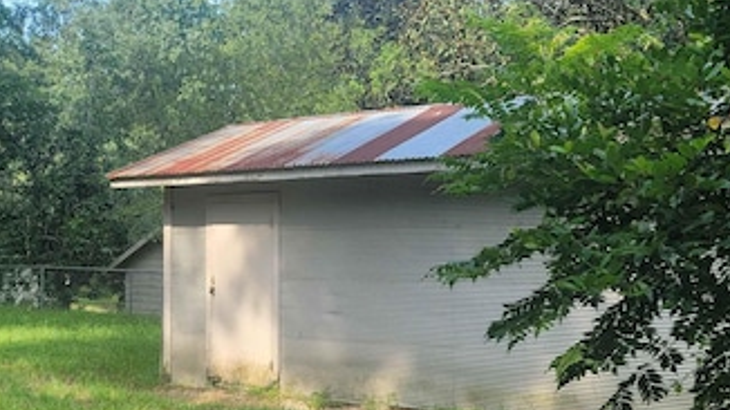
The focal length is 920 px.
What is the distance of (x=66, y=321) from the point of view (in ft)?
50.2

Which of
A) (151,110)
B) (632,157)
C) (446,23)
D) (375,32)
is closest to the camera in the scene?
(632,157)

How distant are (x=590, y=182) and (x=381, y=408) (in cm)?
611

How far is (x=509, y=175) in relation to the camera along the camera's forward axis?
107 inches

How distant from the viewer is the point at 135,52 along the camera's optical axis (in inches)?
1152

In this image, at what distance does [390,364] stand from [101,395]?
2664mm

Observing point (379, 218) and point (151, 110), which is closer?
point (379, 218)

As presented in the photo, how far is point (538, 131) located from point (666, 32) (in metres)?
0.71

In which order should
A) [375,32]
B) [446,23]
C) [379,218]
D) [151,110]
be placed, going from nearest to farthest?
[379,218] → [446,23] → [375,32] → [151,110]

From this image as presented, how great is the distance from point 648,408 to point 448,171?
16.8 feet

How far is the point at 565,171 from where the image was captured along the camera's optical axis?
260 centimetres

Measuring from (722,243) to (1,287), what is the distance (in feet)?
61.6

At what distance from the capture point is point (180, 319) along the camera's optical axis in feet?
31.6

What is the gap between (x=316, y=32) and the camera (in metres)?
29.0

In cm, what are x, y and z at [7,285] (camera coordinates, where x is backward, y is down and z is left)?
(-1903, 173, 766)

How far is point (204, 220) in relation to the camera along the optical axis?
31.3ft

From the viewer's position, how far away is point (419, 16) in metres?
17.0

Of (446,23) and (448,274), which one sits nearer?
(448,274)

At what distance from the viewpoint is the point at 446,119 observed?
30.2ft

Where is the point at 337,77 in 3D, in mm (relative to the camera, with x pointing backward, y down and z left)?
(-26840, -3662, 844)

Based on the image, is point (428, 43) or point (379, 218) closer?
point (379, 218)

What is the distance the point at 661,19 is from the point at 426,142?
5496 millimetres

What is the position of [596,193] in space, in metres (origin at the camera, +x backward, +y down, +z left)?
(-2.61, -0.03, -0.61)
